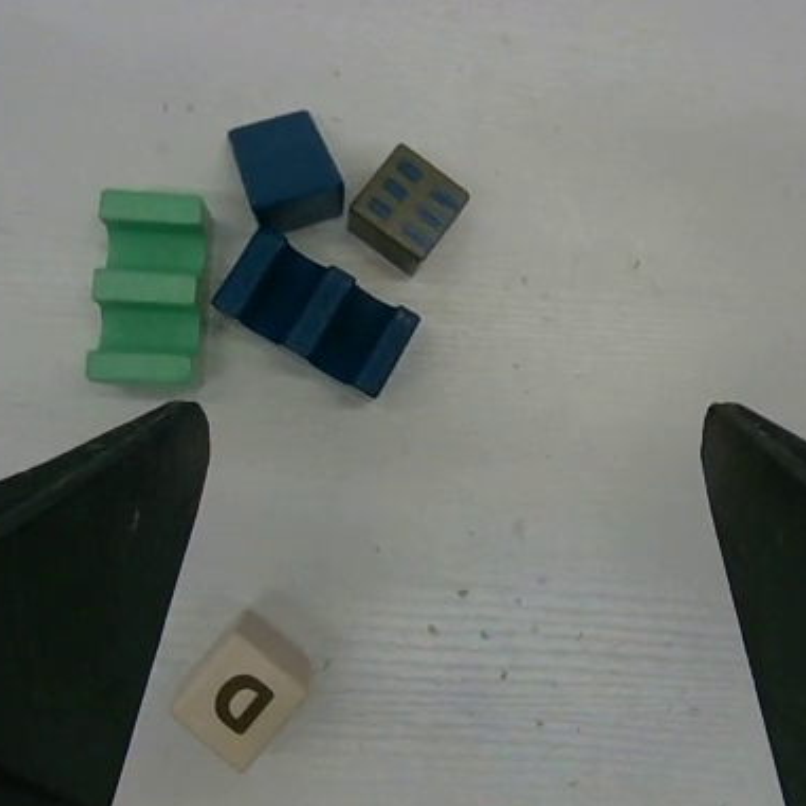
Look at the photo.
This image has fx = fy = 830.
[request] Which way — left or right — should the gripper slide to avoid the blue notched block at (292, 299)?
[reply] Right.
[request] Would a leftward move of the gripper carry it toward the light green stepped block at (151, 282)?
[reply] Yes.
